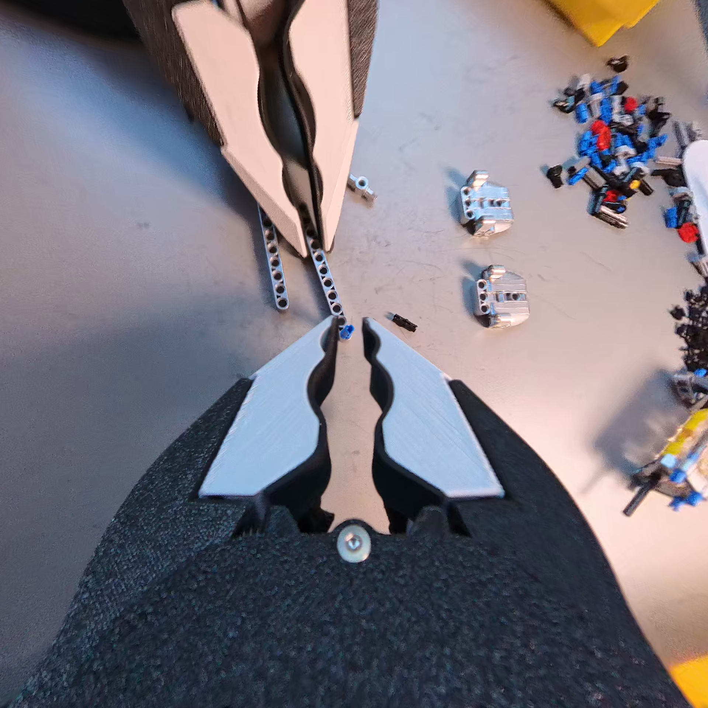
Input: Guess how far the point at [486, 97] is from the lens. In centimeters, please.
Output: 22.5
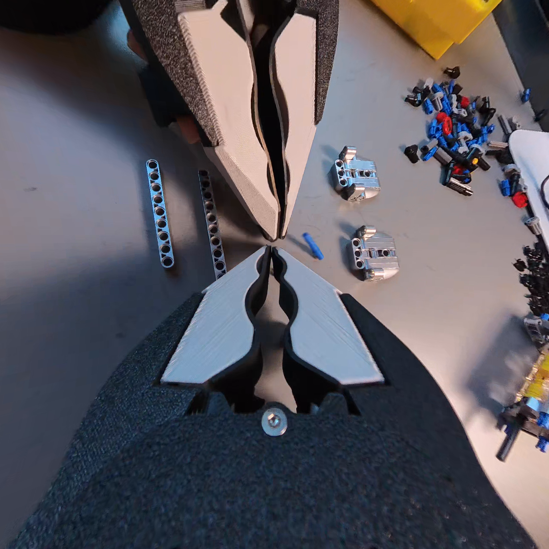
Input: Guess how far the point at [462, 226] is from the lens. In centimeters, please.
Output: 20.8
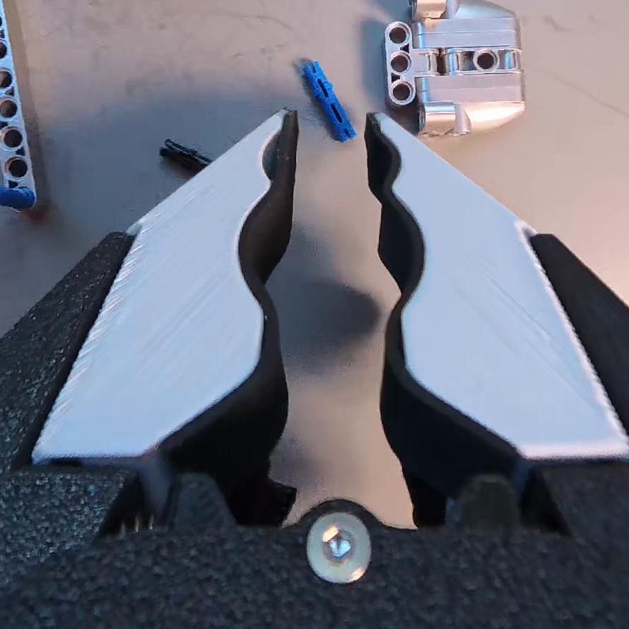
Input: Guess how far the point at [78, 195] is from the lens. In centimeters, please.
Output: 15.5
